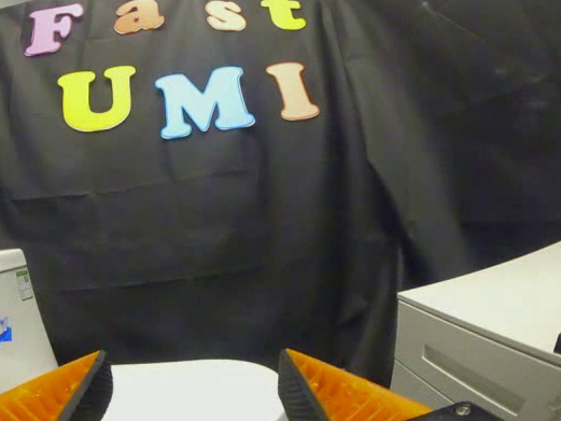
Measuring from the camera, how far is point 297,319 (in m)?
1.26

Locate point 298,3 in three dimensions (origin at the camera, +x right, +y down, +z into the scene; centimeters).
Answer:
(14.8, -110.5, 136.2)

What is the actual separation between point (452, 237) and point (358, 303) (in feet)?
1.69

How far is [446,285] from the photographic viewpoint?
1.448ft

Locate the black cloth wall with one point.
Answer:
(173,238)

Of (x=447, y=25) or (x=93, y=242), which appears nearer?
(x=447, y=25)

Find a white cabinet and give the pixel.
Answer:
(507, 335)

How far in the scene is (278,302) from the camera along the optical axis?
125.1 cm

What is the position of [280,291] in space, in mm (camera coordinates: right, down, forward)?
(8, 341, 1255)

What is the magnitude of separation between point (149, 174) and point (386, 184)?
83.3 centimetres

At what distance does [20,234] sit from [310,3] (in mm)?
1708

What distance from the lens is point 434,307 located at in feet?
1.21

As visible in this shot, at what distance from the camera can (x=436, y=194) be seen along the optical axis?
95.2 cm

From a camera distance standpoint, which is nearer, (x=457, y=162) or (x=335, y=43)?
(x=457, y=162)

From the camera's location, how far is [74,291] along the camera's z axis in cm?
109.0

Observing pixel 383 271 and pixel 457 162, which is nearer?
pixel 457 162

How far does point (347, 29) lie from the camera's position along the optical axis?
1.24m

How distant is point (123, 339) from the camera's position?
44.27 inches

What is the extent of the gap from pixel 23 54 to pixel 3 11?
1.273 ft
